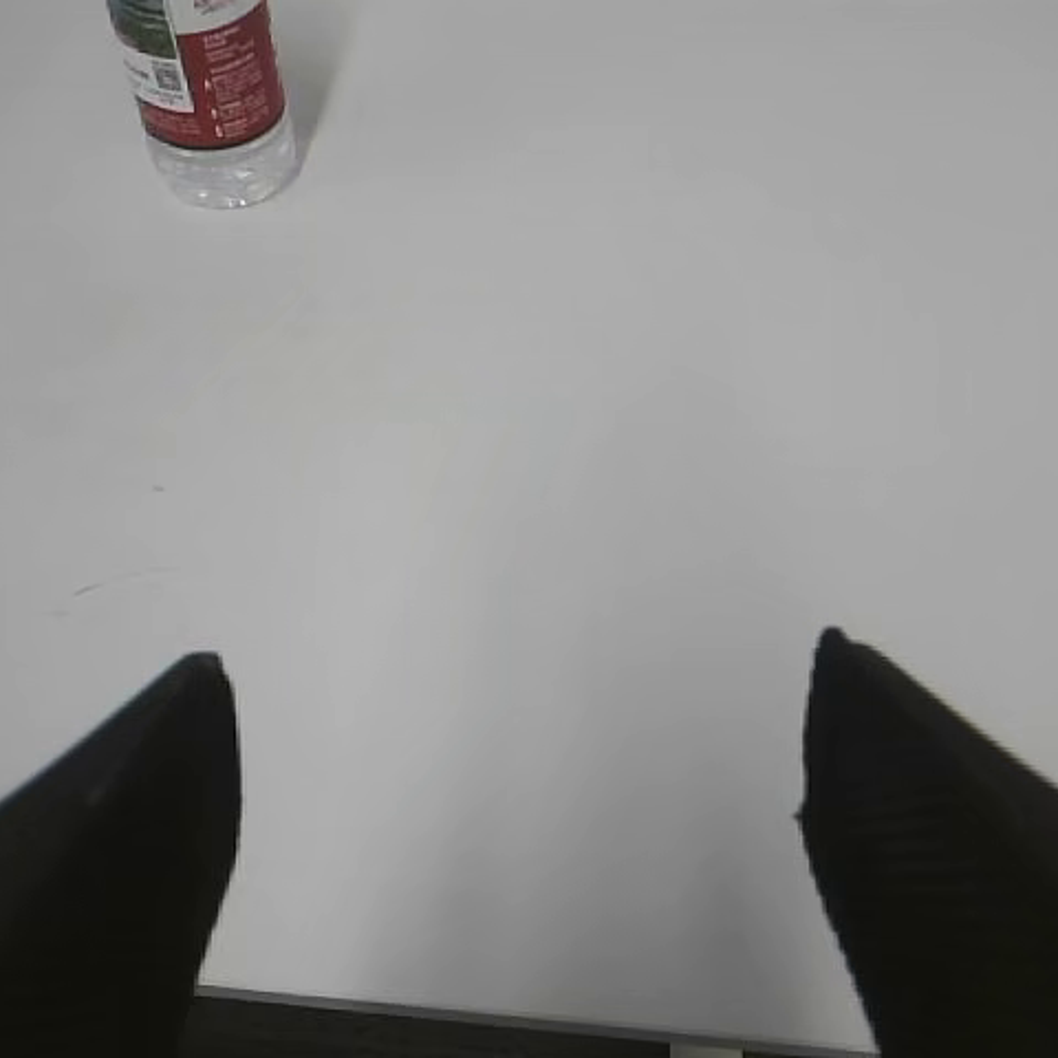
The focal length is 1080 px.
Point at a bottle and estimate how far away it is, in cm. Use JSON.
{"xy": [199, 56], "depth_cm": 45.1}
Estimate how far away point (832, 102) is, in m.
0.573
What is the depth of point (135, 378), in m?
0.439
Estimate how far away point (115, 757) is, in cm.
9.0
